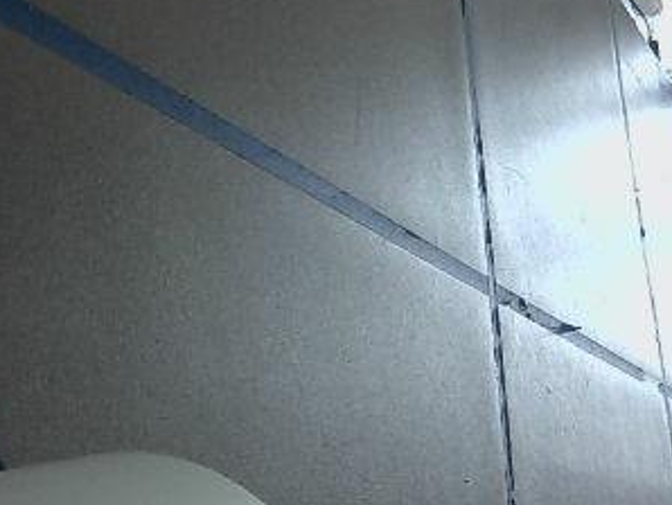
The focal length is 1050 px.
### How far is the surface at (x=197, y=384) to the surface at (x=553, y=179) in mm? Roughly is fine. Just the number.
431

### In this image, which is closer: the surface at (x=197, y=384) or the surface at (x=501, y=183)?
surface at (x=197, y=384)

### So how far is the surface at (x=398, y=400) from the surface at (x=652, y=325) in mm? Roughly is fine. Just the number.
491

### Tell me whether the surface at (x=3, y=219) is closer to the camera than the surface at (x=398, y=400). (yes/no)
Yes

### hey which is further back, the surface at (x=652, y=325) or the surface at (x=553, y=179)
surface at (x=652, y=325)

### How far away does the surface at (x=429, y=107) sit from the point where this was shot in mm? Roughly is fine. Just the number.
518

